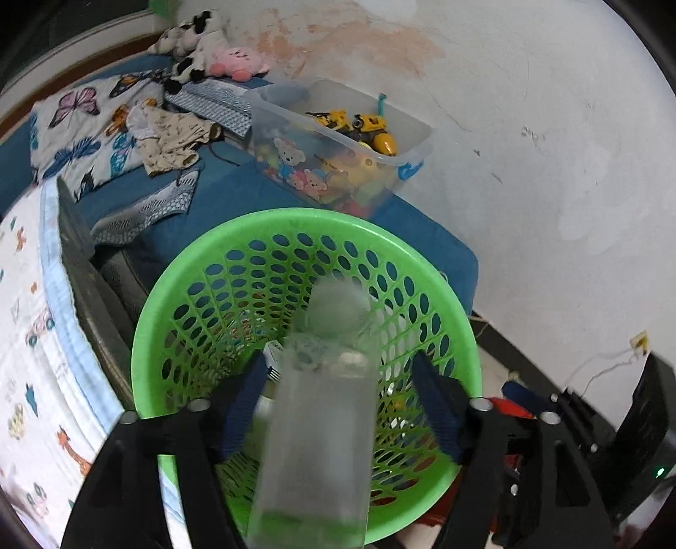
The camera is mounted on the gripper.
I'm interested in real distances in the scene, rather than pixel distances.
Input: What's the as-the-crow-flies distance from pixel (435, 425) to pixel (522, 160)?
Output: About 70.7 cm.
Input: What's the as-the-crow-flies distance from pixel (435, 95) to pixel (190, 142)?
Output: About 74.1 cm.
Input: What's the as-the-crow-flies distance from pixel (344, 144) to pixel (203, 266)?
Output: About 37.2 cm.
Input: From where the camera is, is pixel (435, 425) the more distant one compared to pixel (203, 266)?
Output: No.
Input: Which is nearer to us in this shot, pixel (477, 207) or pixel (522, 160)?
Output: Pixel (522, 160).
